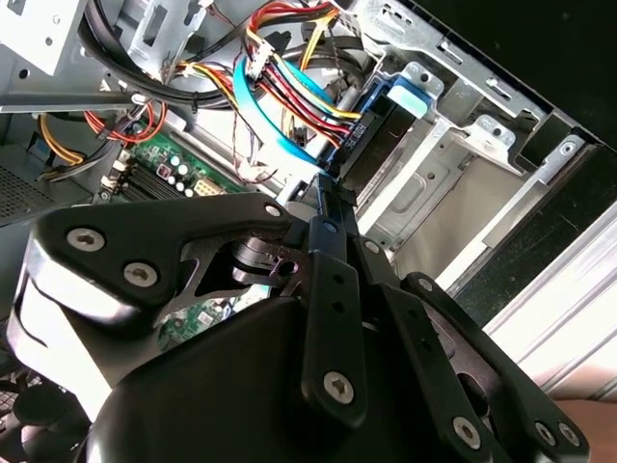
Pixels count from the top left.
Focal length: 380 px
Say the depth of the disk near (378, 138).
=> around 0.165 metres
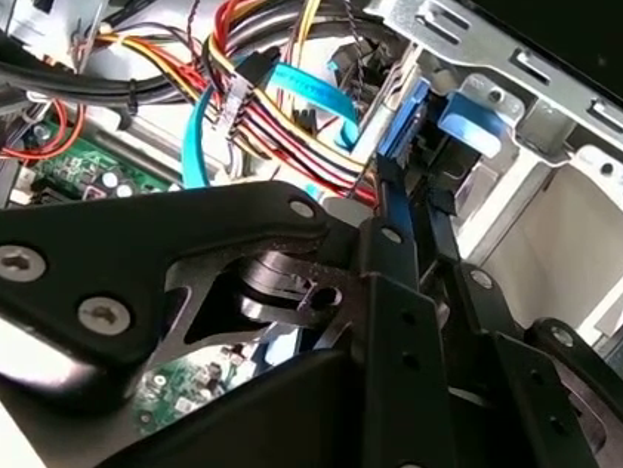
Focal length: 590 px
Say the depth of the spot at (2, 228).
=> around 0.076 metres
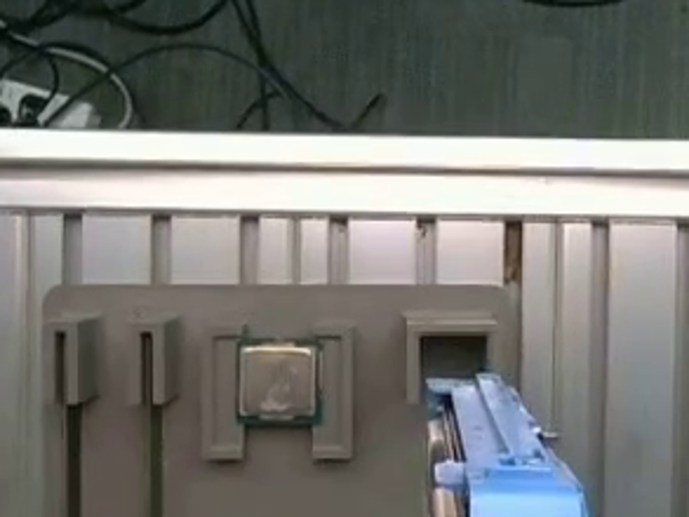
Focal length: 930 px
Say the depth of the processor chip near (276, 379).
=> around 0.406 metres
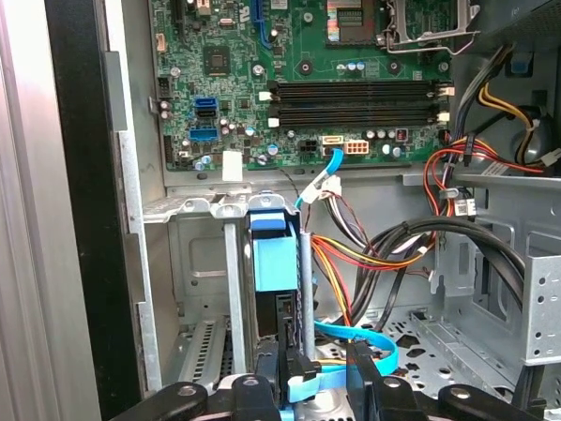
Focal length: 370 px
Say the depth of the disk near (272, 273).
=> around 0.184 metres
